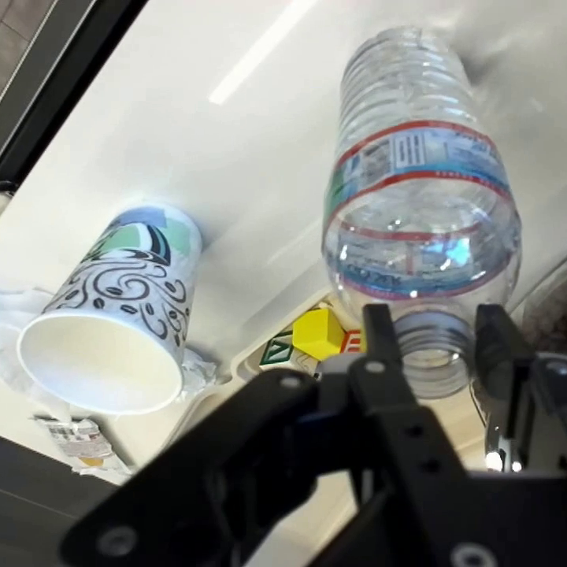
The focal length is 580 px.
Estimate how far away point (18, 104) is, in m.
0.389
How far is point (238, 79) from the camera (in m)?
0.314
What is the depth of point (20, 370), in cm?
45.1
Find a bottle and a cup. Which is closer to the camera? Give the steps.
Bottle: at (420, 205), depth ≈ 18.3 cm
Cup: at (128, 291), depth ≈ 30.3 cm
Compare the depths: 18.3 < 30.3
Closer: bottle
